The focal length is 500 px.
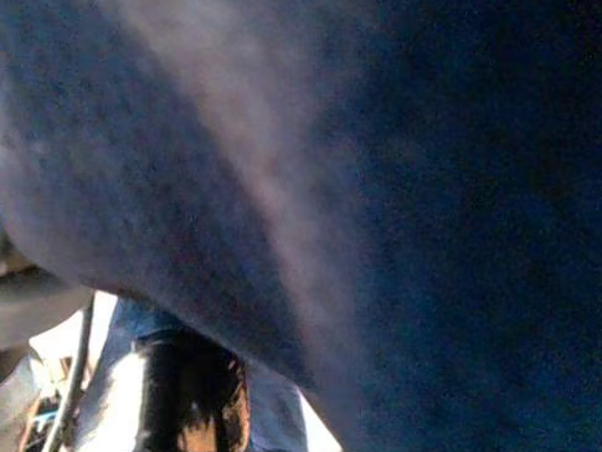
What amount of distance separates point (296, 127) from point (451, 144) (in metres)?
0.013

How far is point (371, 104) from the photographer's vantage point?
40 mm

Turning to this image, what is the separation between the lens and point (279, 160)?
0.045m

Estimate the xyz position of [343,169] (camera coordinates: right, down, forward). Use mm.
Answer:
(4, -5, 43)

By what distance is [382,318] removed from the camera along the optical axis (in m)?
0.047

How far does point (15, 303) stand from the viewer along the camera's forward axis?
8.6 centimetres

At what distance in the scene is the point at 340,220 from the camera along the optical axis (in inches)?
1.76

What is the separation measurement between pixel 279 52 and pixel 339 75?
1.4 cm

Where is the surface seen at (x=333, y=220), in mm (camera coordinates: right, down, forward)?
(3, -1, 45)

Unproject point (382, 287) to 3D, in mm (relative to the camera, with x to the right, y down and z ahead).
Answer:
(7, 5, 46)

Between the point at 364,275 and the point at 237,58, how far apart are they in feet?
0.074

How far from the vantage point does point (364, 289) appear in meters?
0.046

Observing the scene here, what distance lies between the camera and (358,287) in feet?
0.153

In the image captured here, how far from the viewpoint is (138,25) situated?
46 mm

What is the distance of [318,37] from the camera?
0.163ft
